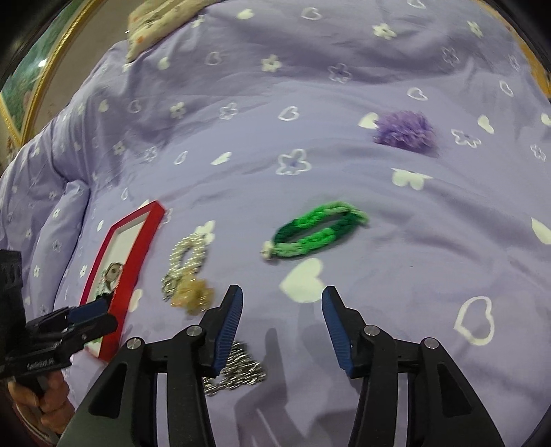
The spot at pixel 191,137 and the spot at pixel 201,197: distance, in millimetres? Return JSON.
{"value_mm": 222}
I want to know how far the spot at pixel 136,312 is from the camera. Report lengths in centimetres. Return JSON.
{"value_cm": 22.5}
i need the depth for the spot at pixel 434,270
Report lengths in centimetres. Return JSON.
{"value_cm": 12.4}
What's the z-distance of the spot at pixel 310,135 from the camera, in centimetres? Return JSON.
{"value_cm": 28.2}
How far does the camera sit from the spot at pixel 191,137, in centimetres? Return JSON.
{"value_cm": 42.0}
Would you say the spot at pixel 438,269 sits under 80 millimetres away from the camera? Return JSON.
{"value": false}
